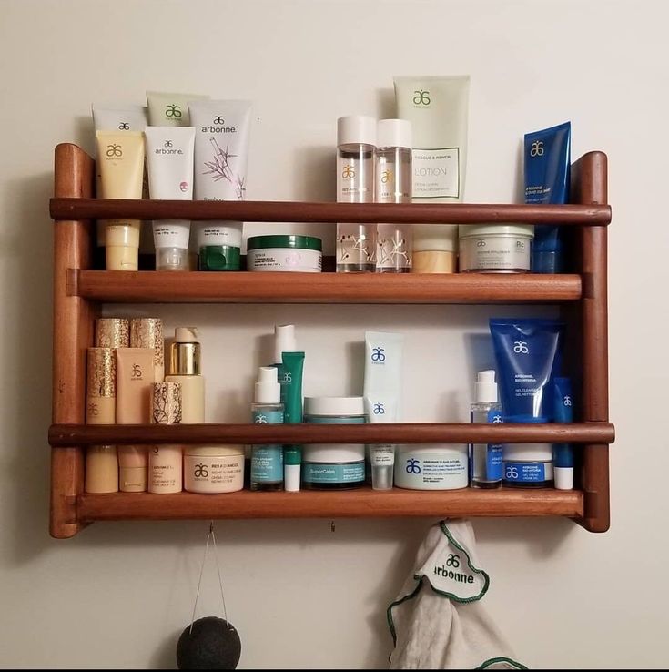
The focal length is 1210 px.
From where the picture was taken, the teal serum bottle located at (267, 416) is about 4 ft away.
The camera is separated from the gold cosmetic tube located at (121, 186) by 4 ft.
